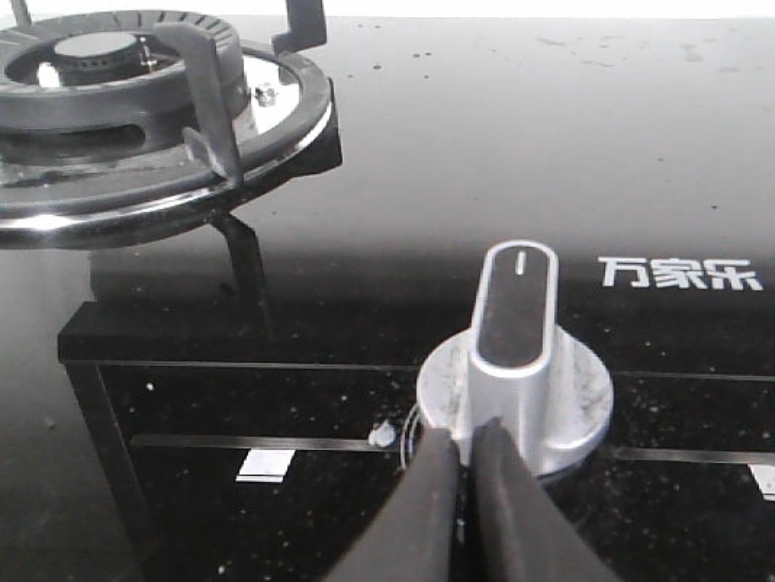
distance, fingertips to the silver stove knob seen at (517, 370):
24 mm
